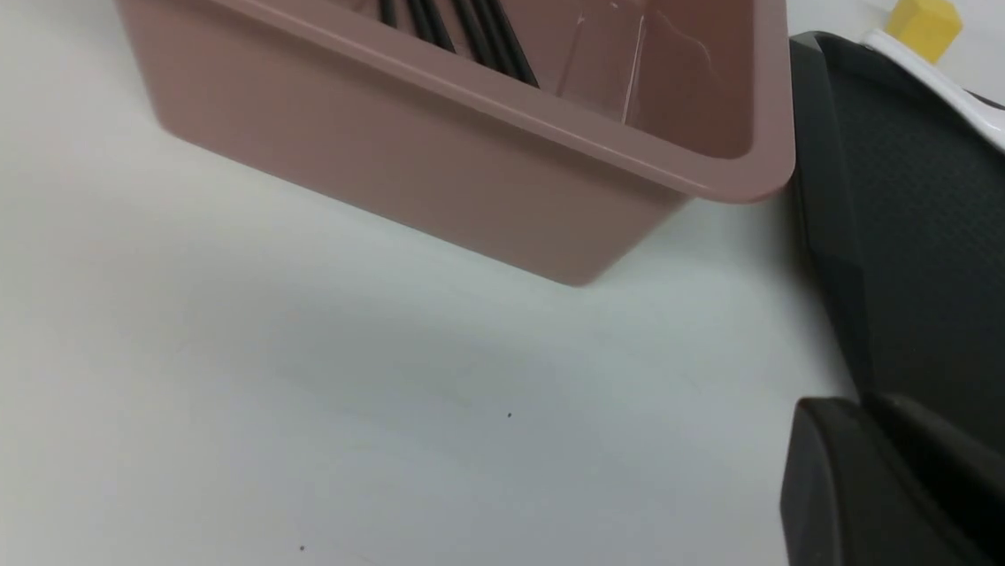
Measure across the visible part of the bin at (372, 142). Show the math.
True span ≈ 20.1 cm
Edges: (152, 107), (790, 107)
Apparent span = 790 - 152 = 638 px
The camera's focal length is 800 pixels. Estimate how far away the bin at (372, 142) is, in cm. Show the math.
Distance = focal length × true span / apparent span = 800 × 20.1 / 638 = 25.2 cm
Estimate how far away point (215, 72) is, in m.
0.228
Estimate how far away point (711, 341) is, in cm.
30.4
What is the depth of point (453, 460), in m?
0.232
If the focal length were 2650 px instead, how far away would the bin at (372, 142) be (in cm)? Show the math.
Distance = focal length × true span / apparent span = 2650 × 20.1 / 638 = 83.5 cm
